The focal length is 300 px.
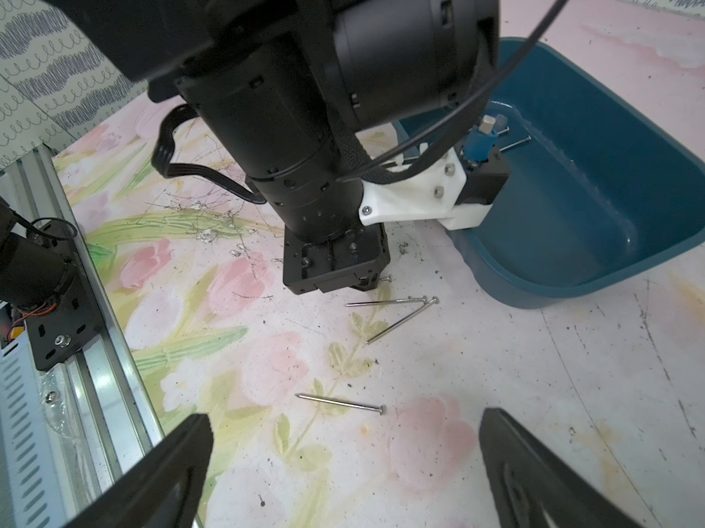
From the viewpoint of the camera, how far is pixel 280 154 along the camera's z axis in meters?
0.146

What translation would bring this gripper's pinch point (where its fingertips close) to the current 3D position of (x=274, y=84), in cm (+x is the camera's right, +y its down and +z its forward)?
(-3.1, -12.1, 2.8)

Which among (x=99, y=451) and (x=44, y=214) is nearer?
(x=99, y=451)

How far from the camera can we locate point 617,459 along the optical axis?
0.680 ft

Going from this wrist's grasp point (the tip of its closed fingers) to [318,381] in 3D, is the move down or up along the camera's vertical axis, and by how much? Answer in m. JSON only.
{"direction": "down", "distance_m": 0.045}

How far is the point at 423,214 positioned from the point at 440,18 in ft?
0.332

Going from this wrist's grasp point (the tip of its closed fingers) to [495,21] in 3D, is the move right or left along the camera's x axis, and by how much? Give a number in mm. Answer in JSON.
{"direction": "right", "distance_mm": 56}

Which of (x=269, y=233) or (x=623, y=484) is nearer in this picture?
(x=623, y=484)

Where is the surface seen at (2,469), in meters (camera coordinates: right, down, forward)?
(-0.322, 0.177, 0.264)

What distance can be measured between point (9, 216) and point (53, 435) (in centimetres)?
20.6

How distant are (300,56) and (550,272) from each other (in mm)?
256

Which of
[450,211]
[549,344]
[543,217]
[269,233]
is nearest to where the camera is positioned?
[450,211]

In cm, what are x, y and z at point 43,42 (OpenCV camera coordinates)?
(-46.9, -31.3, 42.4)

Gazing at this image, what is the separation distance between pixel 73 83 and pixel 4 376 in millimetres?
440

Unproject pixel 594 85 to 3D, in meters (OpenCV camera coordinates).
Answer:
(0.205, -0.142, 0.257)

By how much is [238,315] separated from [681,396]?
35.4 cm

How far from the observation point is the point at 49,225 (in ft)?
1.259

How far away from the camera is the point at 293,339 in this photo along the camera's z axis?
0.906 feet

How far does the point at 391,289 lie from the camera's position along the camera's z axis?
0.282 m

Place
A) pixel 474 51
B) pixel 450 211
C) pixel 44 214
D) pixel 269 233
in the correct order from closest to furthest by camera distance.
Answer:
pixel 474 51 < pixel 450 211 < pixel 269 233 < pixel 44 214

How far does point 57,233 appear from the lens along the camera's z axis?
14.65 inches

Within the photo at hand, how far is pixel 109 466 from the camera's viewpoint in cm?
25.3

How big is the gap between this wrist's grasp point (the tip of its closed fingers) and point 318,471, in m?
0.169

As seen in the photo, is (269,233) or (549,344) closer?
(549,344)

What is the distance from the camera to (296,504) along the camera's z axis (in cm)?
22.3

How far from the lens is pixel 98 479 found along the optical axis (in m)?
0.249

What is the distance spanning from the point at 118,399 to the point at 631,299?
1.506 feet
